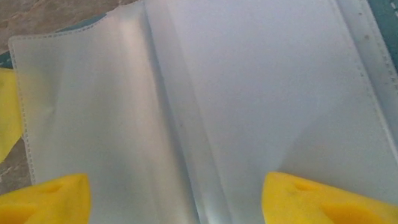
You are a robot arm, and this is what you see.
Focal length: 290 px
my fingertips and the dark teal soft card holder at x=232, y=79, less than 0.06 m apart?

Yes

